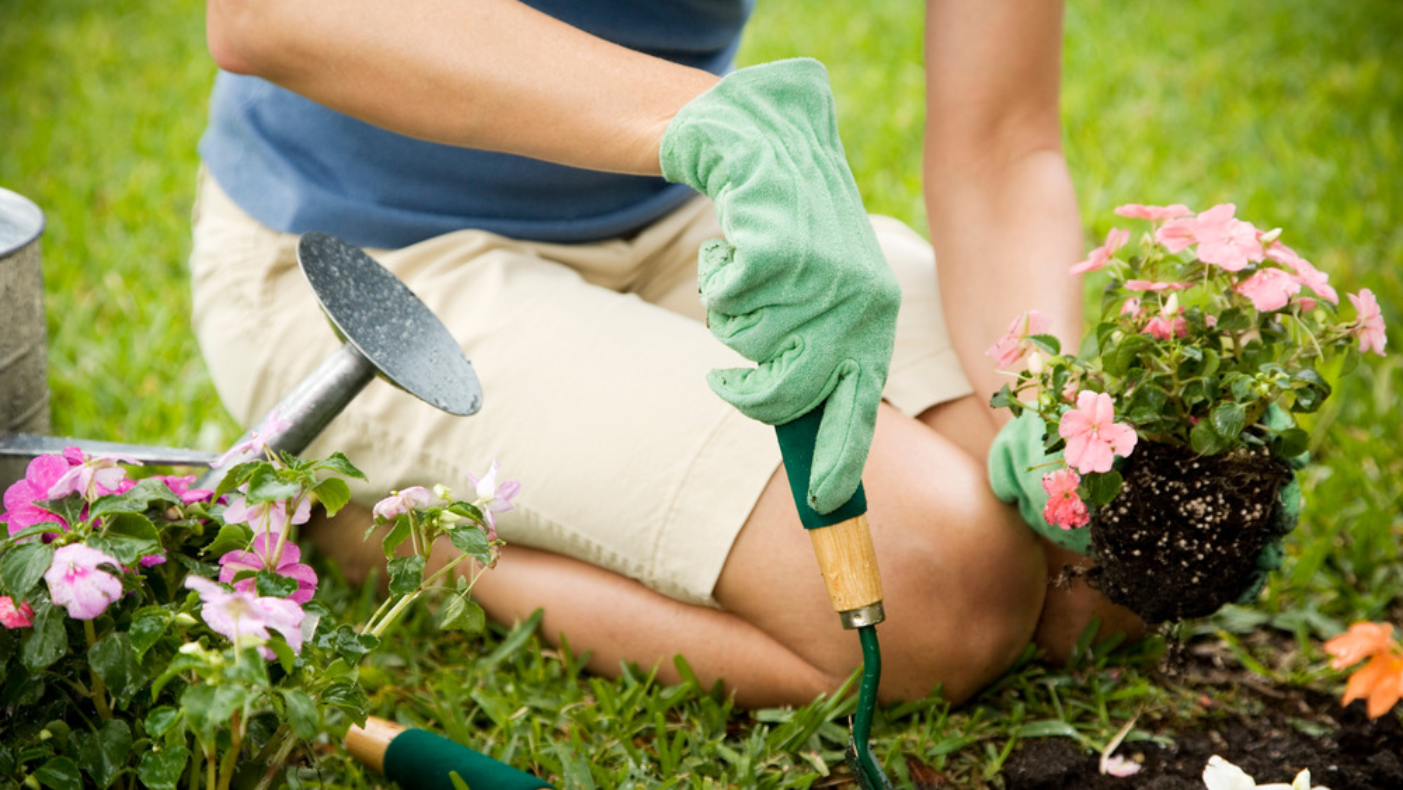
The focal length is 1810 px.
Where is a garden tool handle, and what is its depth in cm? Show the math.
Location: (834, 531)
Edge pixels: (791, 421), (870, 623)
Size in pixels = sqrt((870 - 791)^2 + (623 - 421)^2) = 217 px
True size: about 9.8 cm
Depth = focal length * true size / size in pixels = 1810 * 9.8 / 217 = 81.7 cm
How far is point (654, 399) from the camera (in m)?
0.987
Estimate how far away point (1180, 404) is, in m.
0.854
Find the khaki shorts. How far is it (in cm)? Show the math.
Location: (550, 382)
Edge pixels: (197, 326), (965, 393)
Size in pixels = sqrt((965 - 197)^2 + (393 - 326)^2) = 771 px
True size: about 43.1 cm
Depth = focal length * true size / size in pixels = 1810 * 43.1 / 771 = 101.2 cm
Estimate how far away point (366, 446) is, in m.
1.019
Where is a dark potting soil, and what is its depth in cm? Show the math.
Location: (1184, 529)
Edge pixels: (1102, 591), (1278, 460)
Size in pixels = sqrt((1278 - 1102)^2 + (591 - 460)^2) = 219 px
True size: about 10.6 cm
Depth = focal length * true size / size in pixels = 1810 * 10.6 / 219 = 87.6 cm
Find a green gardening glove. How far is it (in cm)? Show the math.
Location: (791, 263)
Edge pixels: (745, 69), (842, 503)
Size in pixels = sqrt((842 - 745)^2 + (503 - 69)^2) = 445 px
True size: about 19.8 cm
Depth = focal length * true size / size in pixels = 1810 * 19.8 / 445 = 80.5 cm
